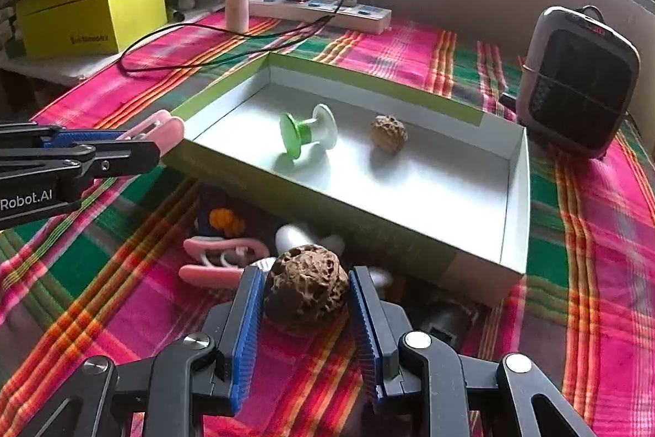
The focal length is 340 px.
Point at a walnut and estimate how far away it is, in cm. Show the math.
Position in the image: (388, 136)
Endpoints: (370, 123), (404, 143)
Apparent span = sqrt((404 - 370)^2 + (143 - 123)^2) = 39 px
True span: about 2.8 cm
Depth = focal length * true span / apparent span = 340 * 2.8 / 39 = 24.4 cm
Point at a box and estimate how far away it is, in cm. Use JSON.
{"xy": [440, 210], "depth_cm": 20.9}
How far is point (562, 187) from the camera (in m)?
0.229
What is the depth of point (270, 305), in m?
0.107
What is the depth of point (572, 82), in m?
0.225
